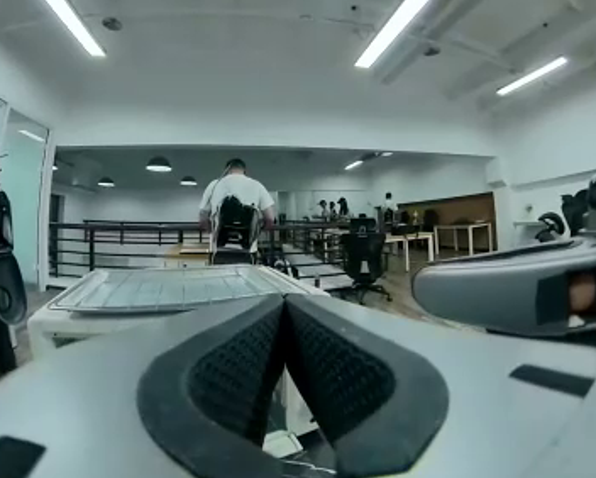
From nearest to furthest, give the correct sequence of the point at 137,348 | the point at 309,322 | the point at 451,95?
the point at 137,348
the point at 309,322
the point at 451,95

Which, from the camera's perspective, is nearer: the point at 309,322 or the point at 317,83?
the point at 309,322

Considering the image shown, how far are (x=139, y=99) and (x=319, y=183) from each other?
347.1cm

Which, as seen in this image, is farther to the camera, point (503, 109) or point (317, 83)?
point (503, 109)

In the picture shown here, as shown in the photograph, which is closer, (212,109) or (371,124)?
(212,109)

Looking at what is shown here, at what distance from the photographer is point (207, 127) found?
3235 mm

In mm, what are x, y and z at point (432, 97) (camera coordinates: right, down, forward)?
(2606, -2513, 4024)

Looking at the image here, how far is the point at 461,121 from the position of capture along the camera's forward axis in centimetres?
425.5

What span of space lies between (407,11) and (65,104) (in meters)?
4.676

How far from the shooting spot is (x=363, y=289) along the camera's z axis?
335.5cm

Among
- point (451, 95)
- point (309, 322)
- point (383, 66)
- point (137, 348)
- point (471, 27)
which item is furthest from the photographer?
point (451, 95)

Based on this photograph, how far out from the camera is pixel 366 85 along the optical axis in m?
3.679

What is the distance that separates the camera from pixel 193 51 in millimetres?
2772

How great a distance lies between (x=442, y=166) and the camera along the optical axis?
5261 mm

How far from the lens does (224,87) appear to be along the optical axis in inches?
123.89

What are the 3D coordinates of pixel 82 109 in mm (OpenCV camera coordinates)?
(-3219, -1741, 2691)

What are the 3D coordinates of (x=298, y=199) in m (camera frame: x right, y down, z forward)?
(0.022, -0.753, 4.856)

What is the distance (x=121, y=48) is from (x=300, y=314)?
4.178 meters

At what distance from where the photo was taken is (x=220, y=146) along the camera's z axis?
3350 mm

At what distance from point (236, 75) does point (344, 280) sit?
11.173ft

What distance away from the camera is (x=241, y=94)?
10.594ft

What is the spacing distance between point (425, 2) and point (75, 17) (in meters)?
3.176

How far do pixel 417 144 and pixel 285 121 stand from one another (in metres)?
2.387
